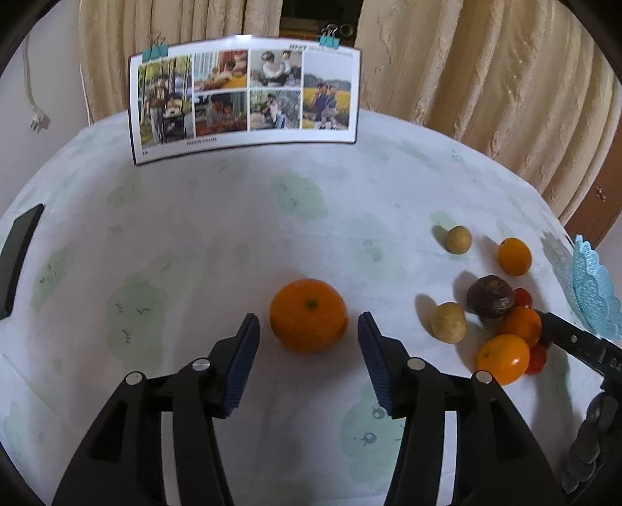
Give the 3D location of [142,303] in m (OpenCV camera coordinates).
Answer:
(-0.105, 0.030, 0.122)

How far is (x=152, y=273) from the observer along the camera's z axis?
0.136 m

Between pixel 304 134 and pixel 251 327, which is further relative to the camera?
pixel 304 134

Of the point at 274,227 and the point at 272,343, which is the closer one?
the point at 272,343

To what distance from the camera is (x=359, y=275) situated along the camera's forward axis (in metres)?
0.161

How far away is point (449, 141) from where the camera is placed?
1.209 ft

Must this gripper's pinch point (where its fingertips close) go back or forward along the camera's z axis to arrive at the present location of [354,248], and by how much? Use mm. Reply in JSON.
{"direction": "forward", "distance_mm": 46}

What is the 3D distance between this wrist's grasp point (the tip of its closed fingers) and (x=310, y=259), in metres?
0.047

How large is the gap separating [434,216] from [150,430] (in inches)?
10.62

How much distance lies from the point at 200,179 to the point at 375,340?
0.680 feet

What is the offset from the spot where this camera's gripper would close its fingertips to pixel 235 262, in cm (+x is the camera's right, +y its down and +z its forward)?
(-4.8, -3.1, 2.3)

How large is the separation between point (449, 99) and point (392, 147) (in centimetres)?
41.6

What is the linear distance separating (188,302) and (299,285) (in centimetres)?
7.1

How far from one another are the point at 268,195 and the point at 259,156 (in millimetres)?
74

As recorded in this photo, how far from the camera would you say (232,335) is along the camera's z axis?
0.400 feet

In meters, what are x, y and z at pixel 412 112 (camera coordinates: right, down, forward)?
(0.259, -0.360, 0.478)

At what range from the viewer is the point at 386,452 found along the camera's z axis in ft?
0.289

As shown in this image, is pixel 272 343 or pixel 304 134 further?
pixel 304 134

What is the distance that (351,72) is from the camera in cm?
24.2

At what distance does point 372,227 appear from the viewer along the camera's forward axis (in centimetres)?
19.4

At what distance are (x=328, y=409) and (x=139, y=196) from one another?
234 mm

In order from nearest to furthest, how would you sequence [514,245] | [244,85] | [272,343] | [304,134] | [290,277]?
[272,343], [290,277], [514,245], [244,85], [304,134]

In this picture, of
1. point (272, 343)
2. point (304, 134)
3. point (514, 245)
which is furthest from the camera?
point (304, 134)

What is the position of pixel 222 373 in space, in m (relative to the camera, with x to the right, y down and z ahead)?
(-0.030, 0.041, 0.072)

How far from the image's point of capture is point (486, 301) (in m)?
0.137

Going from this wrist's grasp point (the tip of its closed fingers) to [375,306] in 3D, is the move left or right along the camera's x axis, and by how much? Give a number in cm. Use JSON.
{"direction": "right", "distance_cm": 4.3}

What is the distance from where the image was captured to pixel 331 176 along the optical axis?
0.778ft
